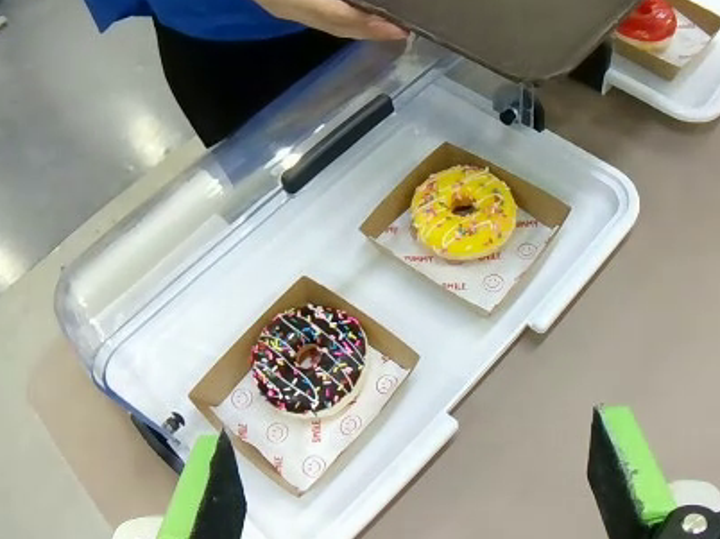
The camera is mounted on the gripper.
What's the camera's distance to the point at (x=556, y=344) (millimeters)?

519 millimetres.

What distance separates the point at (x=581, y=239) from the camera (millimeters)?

552 millimetres.

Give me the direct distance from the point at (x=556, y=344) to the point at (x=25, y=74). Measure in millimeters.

2587 millimetres.

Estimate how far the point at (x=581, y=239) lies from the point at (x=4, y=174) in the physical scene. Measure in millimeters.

2147 millimetres.

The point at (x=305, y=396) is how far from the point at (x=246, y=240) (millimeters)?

190 millimetres.

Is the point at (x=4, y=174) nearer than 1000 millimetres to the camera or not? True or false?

False.

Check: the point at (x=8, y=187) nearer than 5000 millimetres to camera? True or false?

True.

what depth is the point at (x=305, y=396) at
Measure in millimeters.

489 millimetres.

